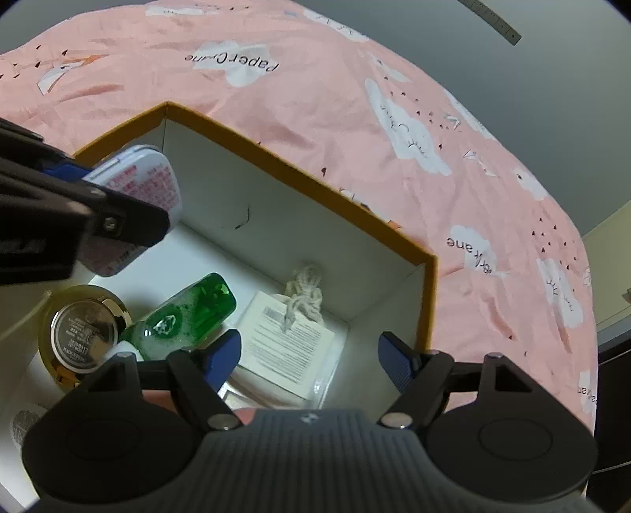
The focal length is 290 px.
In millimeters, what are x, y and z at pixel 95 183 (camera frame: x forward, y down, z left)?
(82, -30, 77)

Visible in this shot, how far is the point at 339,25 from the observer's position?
810mm

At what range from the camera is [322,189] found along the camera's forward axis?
178mm

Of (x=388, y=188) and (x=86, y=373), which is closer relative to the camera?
(x=86, y=373)

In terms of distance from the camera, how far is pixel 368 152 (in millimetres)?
397

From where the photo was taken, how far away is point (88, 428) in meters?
0.042

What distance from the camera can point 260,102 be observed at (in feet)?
1.146

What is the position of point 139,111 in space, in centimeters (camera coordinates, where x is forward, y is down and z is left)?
(24.6, -16.6, 18.3)

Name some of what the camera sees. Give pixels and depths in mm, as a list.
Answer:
- green bottle [189,315]: 160 mm
- round gold tin [81,329]: 144 mm
- box [300,173]: 175 mm
- printed label [290,344]: 205 mm

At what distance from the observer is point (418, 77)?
30.40 inches

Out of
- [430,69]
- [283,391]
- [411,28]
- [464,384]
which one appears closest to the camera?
[464,384]

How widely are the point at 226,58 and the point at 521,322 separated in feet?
2.150

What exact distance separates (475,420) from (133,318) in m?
0.211

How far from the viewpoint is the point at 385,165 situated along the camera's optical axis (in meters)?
0.407

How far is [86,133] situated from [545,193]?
1.115 metres

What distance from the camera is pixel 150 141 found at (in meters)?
0.171

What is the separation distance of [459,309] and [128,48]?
656mm

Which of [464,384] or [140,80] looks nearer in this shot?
[464,384]
